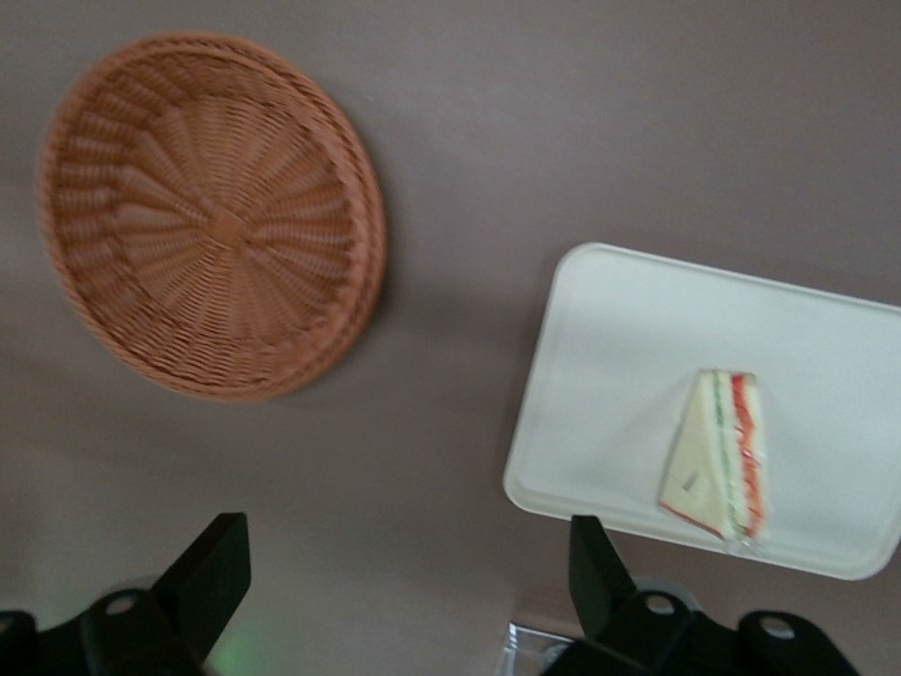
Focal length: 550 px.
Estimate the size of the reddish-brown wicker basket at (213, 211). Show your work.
Actual size ~ 28.9 cm
Opposite edges: (115, 52), (312, 379)
Size in pixels = sqrt((312 - 115)**2 + (379 - 52)**2) = 382 px
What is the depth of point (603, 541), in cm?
12.8
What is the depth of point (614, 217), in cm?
46.5
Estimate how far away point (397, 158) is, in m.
0.466
